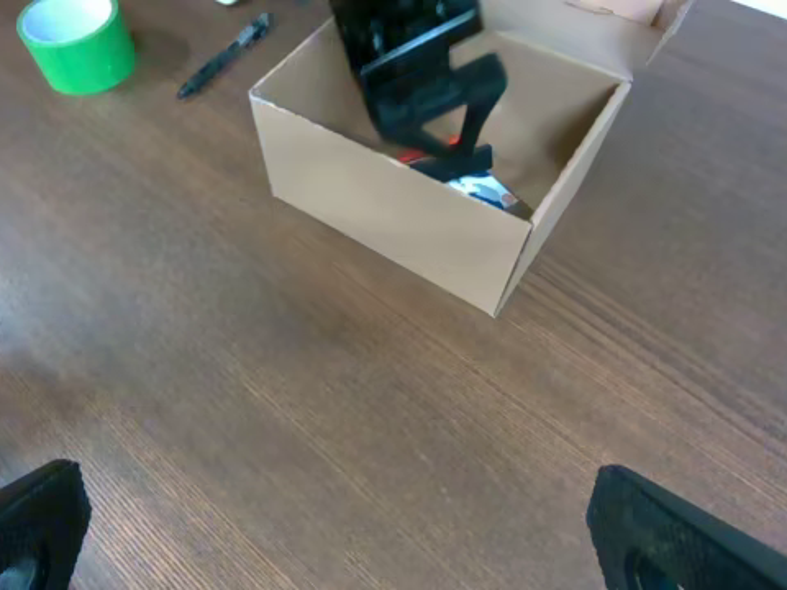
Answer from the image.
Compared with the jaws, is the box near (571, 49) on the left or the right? right
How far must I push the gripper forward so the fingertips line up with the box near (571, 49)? roughly 304 mm
